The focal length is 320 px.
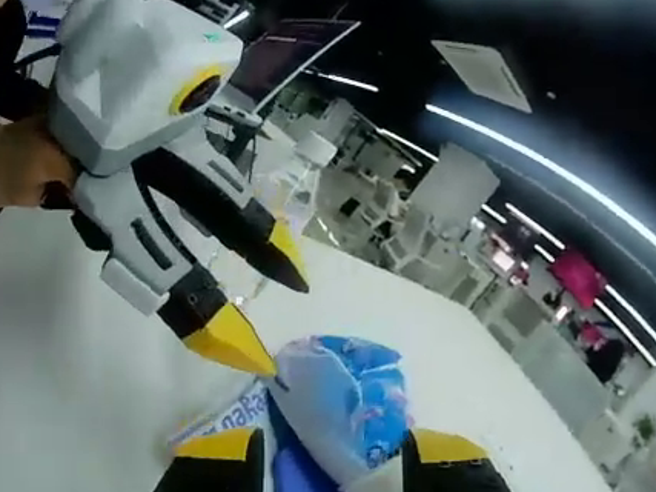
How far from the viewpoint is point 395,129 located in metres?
5.20

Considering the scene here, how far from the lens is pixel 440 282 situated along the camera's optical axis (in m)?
3.16

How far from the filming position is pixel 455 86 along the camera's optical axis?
12.704 feet

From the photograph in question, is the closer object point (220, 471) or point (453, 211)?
point (220, 471)

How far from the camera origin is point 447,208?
489.7 centimetres

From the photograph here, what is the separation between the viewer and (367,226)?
12.594 ft

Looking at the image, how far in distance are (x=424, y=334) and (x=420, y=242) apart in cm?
260.6

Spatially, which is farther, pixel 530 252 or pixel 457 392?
pixel 530 252

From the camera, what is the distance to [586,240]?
12.275ft

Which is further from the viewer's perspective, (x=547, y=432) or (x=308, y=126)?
(x=308, y=126)

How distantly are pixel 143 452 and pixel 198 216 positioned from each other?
5.59 inches

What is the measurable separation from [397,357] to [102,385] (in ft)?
0.78

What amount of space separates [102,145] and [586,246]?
5352 millimetres

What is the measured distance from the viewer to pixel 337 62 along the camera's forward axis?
4.93 metres

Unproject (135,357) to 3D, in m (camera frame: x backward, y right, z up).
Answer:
(-0.186, -0.132, -0.072)

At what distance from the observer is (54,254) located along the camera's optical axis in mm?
202

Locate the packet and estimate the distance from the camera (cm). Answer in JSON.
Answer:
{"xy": [344, 392], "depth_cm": 18.4}

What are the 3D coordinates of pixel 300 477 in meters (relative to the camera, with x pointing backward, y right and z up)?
(-0.162, -0.017, -0.140)
